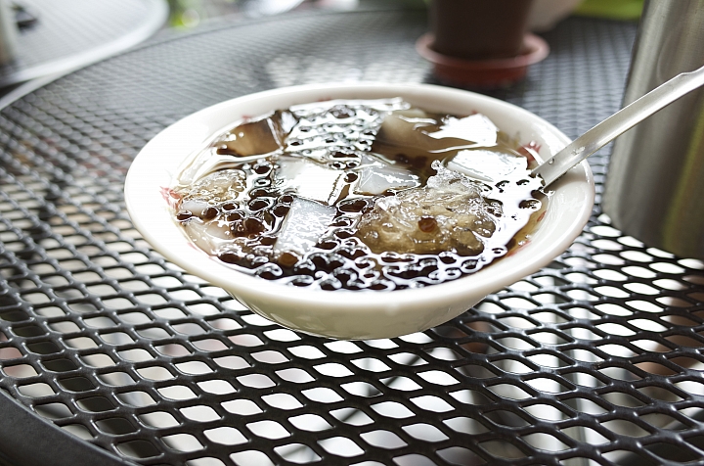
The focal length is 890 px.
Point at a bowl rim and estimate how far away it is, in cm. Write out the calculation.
Pixel: (325, 297)
Endpoints: (125, 199), (591, 210)
Apparent size = sqrt((591 - 125)**2 + (210 - 199)**2) = 466 px
Actual size ~ 15.9 cm
Distance from the camera = focal length * actual size / apparent size = 890 * 15.9 / 466 = 30.4 cm
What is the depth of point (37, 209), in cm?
42.0
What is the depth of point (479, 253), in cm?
32.1
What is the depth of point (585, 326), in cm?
34.4
